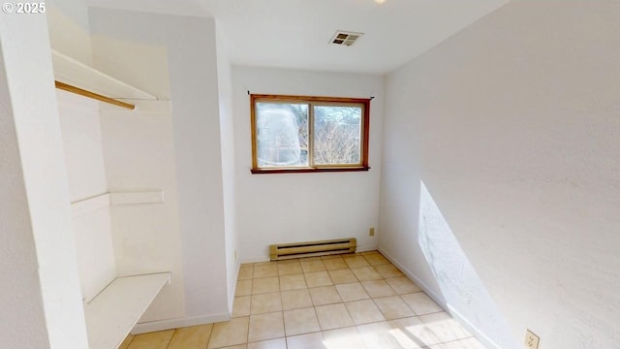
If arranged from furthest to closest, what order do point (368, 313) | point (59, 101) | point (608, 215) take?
1. point (368, 313)
2. point (59, 101)
3. point (608, 215)

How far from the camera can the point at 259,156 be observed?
8.81 ft

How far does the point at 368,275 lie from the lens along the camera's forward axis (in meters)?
2.47

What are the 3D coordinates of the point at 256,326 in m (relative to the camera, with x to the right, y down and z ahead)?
(-0.41, 1.16, 1.77)

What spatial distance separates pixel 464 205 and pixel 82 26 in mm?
2813

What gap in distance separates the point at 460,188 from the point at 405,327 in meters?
1.14

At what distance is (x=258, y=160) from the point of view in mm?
2678

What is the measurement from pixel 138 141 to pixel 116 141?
0.42 ft

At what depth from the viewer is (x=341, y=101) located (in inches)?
109

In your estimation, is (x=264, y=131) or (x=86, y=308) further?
(x=264, y=131)

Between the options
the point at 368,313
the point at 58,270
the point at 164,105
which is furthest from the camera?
the point at 368,313

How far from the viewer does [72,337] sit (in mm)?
521

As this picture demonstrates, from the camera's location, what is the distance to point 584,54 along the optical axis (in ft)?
3.51

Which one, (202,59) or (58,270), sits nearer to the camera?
(58,270)

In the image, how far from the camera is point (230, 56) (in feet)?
7.36

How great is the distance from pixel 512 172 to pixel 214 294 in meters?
2.21

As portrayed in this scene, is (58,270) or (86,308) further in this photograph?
(86,308)

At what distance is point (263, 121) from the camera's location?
2.65 m

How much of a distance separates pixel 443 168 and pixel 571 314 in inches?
43.1

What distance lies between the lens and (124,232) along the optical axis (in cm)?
162

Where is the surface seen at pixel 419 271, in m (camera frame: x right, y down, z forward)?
(1.08, 0.95, 2.26)

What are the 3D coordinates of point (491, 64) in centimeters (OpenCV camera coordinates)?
(118, -72, 151)

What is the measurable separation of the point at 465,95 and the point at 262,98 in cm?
190
